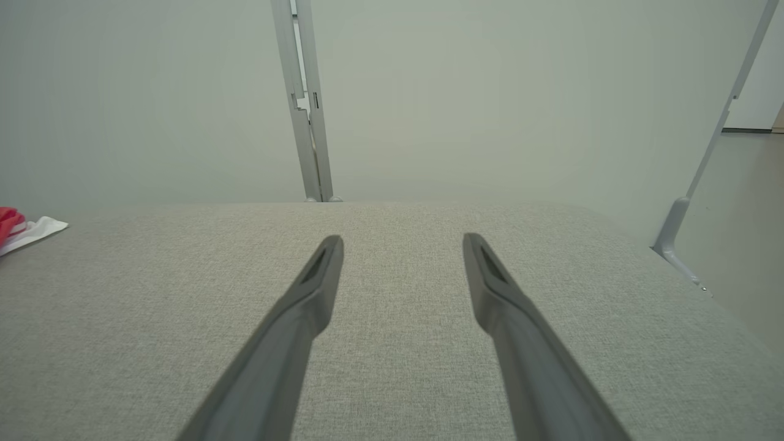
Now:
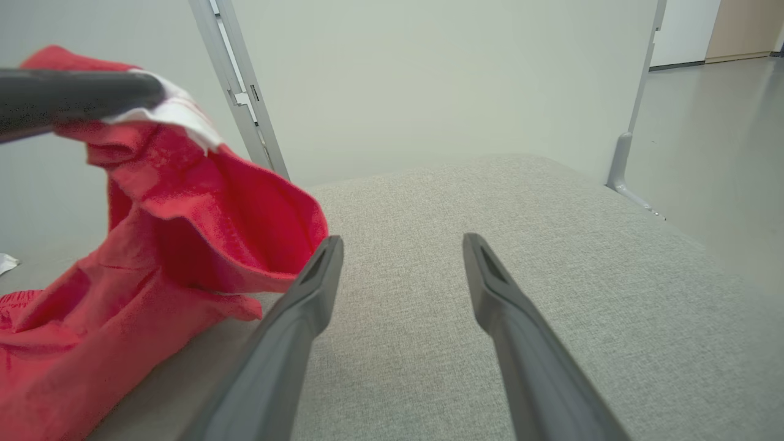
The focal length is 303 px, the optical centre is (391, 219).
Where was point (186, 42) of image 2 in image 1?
[261, 42]
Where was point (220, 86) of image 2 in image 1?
[284, 88]
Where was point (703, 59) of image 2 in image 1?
[770, 128]
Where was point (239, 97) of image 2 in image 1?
[300, 102]
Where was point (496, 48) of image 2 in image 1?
[561, 92]
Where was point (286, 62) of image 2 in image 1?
[351, 75]
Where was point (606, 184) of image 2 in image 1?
[652, 246]
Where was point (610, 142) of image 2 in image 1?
[665, 205]
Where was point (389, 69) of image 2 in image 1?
[449, 96]
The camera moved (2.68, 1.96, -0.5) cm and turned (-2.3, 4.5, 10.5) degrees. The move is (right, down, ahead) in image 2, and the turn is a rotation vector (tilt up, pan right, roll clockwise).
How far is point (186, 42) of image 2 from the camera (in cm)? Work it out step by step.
In image 1: (261, 42)
Lens distortion: small
With the camera's turn undone = (261, 42) rotated by (2.3, -4.5, -10.5) degrees = (194, 48)
Parallax in x = 194 - 186 = 8 px, too small to triangulate
Depth ≈ 60.7 cm
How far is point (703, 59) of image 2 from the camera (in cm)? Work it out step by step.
In image 1: (770, 128)
Lens distortion: too large to triangulate
Depth ≈ 298.1 cm
